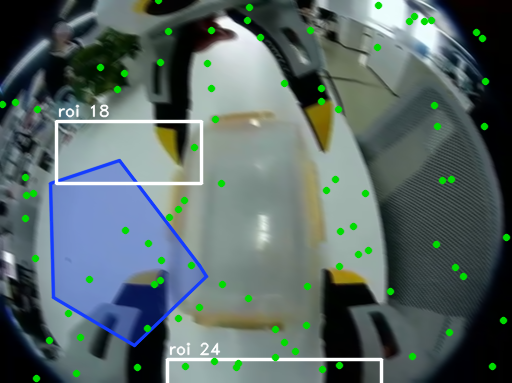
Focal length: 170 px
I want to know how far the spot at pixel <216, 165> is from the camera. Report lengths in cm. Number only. 21.7
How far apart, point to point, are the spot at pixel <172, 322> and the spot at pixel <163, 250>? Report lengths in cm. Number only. 9.5
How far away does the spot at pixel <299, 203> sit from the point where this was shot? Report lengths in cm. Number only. 18.6
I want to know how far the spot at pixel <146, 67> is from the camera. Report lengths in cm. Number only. 7.6
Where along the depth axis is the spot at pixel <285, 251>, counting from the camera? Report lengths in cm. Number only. 16.9
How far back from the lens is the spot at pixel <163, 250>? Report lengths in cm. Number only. 18.1
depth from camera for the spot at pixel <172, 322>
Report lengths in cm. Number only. 14.4
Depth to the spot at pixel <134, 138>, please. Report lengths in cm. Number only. 27.4
